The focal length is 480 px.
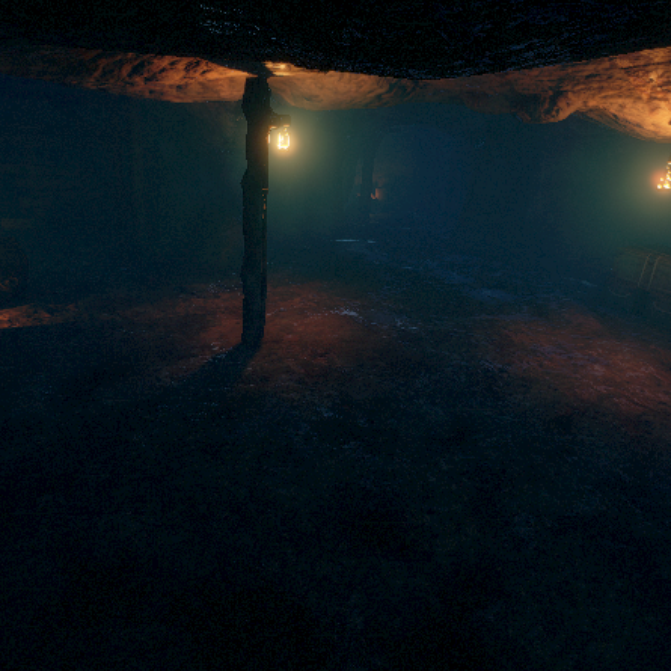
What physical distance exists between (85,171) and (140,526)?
10381mm

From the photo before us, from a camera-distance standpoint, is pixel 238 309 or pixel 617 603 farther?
pixel 238 309

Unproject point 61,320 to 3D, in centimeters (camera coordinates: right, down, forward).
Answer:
(-547, -31, 978)

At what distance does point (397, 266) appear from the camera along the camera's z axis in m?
15.8

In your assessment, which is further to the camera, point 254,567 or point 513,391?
point 513,391

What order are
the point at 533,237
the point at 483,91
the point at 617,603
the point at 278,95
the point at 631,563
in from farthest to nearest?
the point at 533,237, the point at 278,95, the point at 483,91, the point at 631,563, the point at 617,603

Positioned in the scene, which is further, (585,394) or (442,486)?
(585,394)

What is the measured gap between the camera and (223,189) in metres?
15.2

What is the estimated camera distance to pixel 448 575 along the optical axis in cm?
500

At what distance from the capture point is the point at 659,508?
6.19 m

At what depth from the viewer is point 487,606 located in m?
4.67

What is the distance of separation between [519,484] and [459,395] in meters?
2.24

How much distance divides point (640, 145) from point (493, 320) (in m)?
8.55

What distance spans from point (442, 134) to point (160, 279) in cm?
1904

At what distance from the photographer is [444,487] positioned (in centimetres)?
618

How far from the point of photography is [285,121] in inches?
360

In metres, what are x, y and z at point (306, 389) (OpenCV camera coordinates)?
(-0.46, 0.89, 8.06)

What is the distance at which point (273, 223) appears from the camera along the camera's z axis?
54.7 feet

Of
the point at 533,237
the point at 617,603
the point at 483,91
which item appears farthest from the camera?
the point at 533,237

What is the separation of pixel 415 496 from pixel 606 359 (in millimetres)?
6524

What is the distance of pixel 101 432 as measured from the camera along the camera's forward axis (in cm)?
662

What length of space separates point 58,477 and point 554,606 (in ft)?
18.4

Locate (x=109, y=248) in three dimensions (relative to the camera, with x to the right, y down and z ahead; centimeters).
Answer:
(-642, -251, 1382)
